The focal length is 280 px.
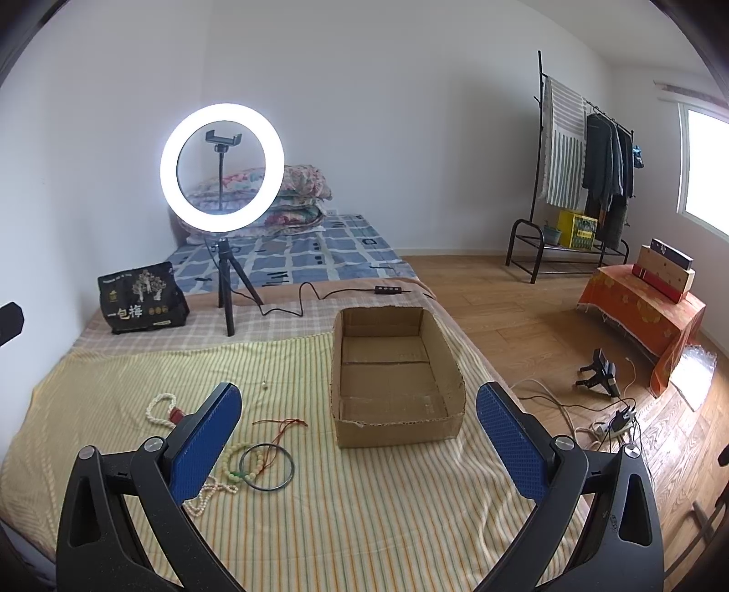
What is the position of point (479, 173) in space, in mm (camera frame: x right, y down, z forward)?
(865, -930, 1727)

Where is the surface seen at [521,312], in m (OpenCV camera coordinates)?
(0.843, 0.048, 1.283)

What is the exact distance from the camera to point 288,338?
538 mm

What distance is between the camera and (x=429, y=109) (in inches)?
57.89

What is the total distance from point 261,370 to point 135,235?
0.846m

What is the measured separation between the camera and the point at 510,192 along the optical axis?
1821 millimetres

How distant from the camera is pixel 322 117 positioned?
1421mm

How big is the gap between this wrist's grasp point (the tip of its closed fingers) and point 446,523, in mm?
250

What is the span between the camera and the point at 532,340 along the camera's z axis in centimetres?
106.0

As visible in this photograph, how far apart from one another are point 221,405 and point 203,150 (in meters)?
1.818

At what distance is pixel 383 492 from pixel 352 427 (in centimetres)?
9.0

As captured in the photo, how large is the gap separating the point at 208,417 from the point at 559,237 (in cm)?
219.1

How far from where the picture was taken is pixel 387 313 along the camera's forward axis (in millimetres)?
522

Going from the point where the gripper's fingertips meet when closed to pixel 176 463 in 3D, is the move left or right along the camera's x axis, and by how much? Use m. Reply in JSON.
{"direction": "left", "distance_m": 0.052}

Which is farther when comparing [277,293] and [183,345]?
[277,293]

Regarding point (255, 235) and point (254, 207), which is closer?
point (254, 207)

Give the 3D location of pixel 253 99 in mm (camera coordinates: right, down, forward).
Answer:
(-638, -1231, 1276)

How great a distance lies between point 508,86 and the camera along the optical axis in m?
1.389

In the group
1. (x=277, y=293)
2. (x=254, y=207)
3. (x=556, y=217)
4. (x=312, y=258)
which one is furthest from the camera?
(x=556, y=217)

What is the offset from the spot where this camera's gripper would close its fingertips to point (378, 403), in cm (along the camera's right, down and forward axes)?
(2.8, 10.9, 26.0)

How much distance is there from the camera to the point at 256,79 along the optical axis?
3.978 ft

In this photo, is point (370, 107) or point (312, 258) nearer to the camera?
point (312, 258)

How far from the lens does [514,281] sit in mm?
1626

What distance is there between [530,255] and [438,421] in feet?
7.388

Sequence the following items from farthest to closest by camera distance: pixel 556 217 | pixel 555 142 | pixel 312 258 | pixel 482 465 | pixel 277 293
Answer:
pixel 556 217 → pixel 555 142 → pixel 312 258 → pixel 277 293 → pixel 482 465

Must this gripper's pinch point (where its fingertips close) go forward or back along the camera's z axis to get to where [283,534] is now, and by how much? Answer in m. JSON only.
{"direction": "forward", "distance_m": 0.088}

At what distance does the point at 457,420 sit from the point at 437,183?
1.773 metres
